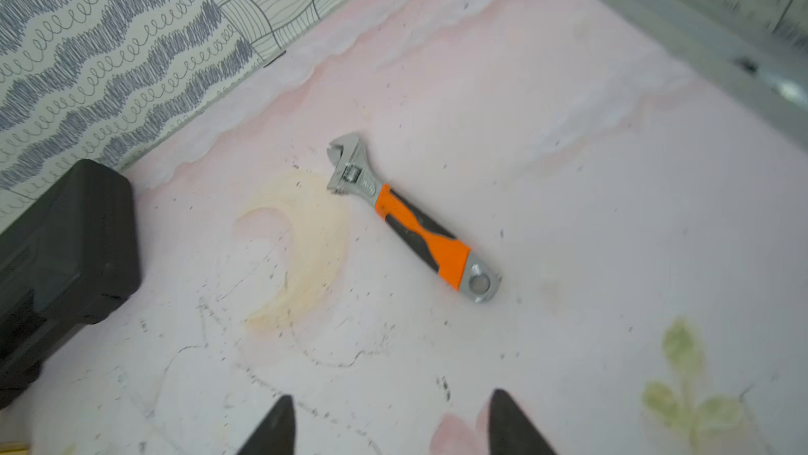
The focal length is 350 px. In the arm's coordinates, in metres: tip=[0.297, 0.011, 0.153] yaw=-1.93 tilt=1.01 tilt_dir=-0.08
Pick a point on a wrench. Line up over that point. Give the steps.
Wrench: at (412, 218)
Where the gripper would land: (484, 412)
Offset right in the image ~ -0.036 m
Offset up in the image ~ 0.122 m
Image right, in the arm's axes = (cos(yaw), sin(yaw)) = (cos(-1.93), sin(-1.93)) = (-0.352, -0.936)
Image up, in the arm's axes = (-sin(yaw), cos(yaw)) = (0.936, -0.352)
Move = offset right * image right + offset up * image up = -0.036 * (-0.352, -0.936) + 0.122 * (0.936, -0.352) = (0.127, -0.009) m
New position = tip + move = (0.297, 0.011) + (0.127, -0.009) = (0.424, 0.002) m
Distance to move = sqrt(0.127**2 + (-0.009)**2) = 0.127 m
Already lined up (within 0.02 m)? 0.127 >= 0.02, so no
